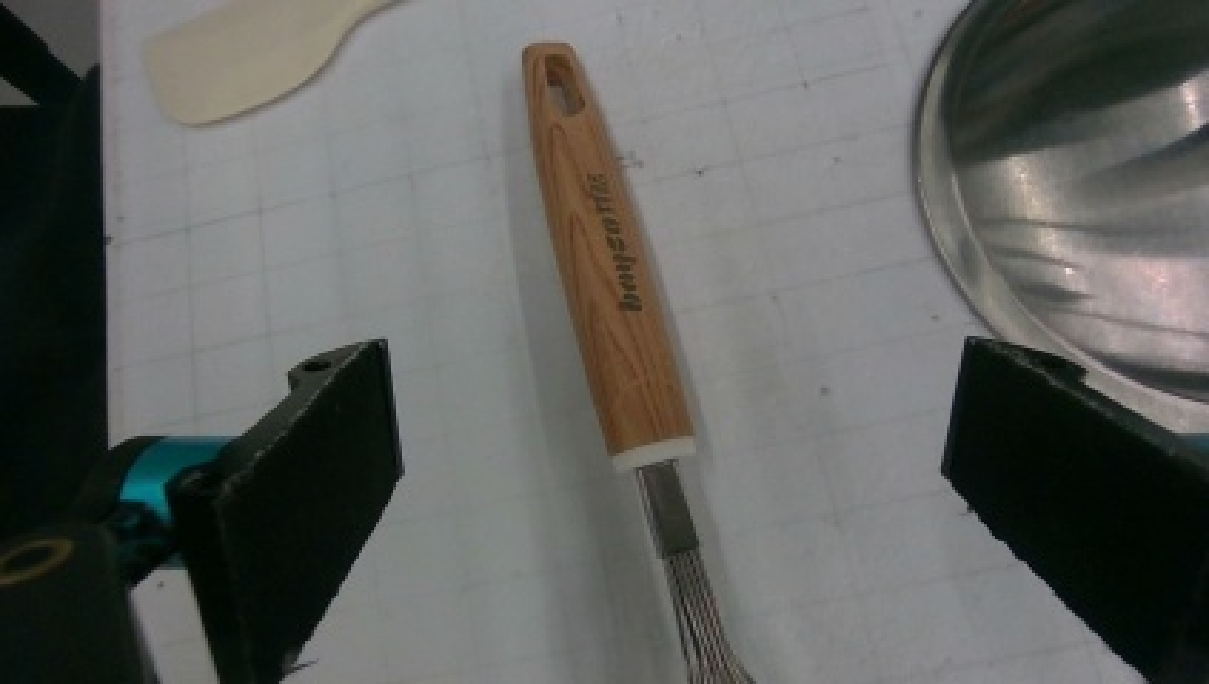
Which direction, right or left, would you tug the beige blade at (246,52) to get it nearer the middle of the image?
Right.
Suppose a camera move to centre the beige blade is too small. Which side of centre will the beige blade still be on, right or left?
Left.
